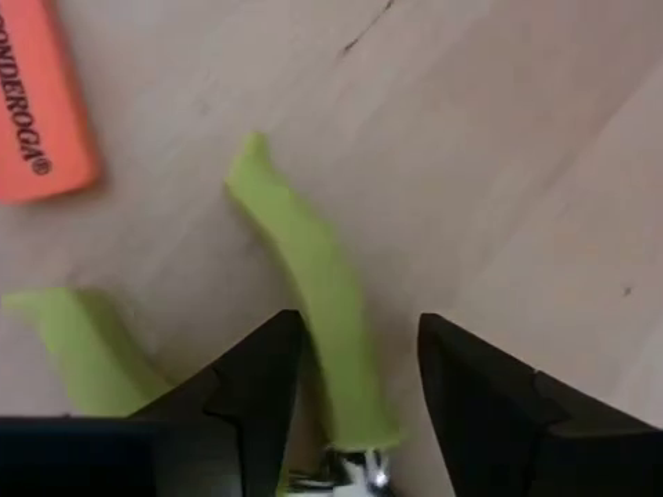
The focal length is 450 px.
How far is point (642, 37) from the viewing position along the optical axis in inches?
5.16

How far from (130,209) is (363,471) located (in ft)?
0.27

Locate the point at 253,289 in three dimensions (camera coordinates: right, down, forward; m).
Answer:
(-0.019, 0.010, 0.107)

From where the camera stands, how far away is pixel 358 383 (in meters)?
0.10

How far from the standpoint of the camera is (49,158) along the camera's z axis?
94mm

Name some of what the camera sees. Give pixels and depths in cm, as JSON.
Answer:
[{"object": "pivot", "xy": [358, 475], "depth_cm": 10.2}, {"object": "orange eraser", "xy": [14, 89], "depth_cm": 9.4}]

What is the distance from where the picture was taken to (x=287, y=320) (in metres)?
0.10

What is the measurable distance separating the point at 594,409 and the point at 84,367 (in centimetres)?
9.5

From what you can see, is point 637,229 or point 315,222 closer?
point 315,222

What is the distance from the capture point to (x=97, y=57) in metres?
0.10

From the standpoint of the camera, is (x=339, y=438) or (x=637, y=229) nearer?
(x=339, y=438)

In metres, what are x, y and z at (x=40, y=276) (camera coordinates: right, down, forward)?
(-0.066, 0.006, 0.099)

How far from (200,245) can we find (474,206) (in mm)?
70

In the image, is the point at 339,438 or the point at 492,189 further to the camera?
the point at 492,189

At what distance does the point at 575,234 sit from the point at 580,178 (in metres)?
0.01

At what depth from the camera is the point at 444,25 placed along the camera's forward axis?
12.1 cm

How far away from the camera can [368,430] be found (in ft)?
0.33

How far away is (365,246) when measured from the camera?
11.3 centimetres
